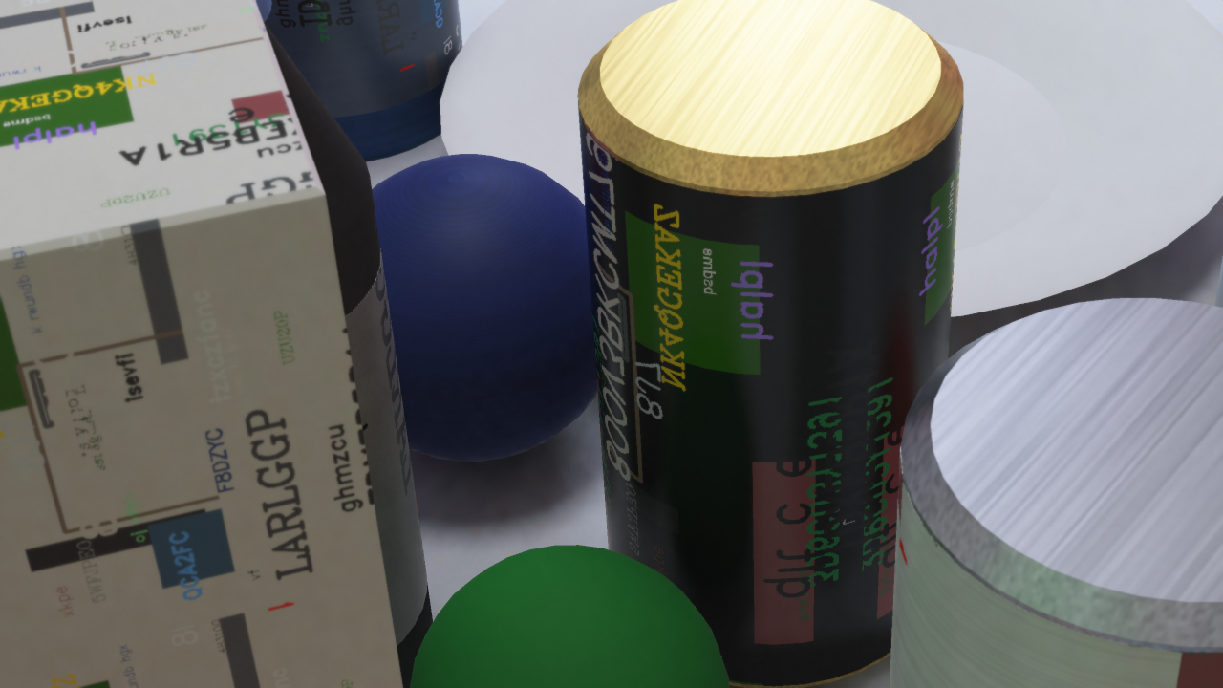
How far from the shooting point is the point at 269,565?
253 millimetres

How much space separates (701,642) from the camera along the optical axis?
1.170 ft

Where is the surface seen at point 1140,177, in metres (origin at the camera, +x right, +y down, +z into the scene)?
(0.132, -0.042, 0.522)

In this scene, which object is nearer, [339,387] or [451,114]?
[339,387]

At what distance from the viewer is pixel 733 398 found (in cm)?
35.9

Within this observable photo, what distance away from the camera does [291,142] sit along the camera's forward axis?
0.762 feet

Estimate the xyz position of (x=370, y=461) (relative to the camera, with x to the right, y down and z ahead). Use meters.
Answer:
(-0.043, 0.021, 0.373)

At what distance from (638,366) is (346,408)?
13.0 cm

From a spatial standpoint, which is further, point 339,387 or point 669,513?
point 669,513

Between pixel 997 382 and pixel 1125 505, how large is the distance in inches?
1.20

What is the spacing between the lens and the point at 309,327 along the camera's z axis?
0.769 feet

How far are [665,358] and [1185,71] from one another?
0.250 meters

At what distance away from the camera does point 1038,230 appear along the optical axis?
1.687ft

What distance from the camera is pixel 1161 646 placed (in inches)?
10.51

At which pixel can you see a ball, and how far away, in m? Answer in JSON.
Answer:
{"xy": [486, 304], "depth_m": 0.423}

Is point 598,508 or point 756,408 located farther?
point 598,508

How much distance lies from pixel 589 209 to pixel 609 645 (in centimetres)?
7.6

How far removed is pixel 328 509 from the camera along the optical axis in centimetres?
25.0
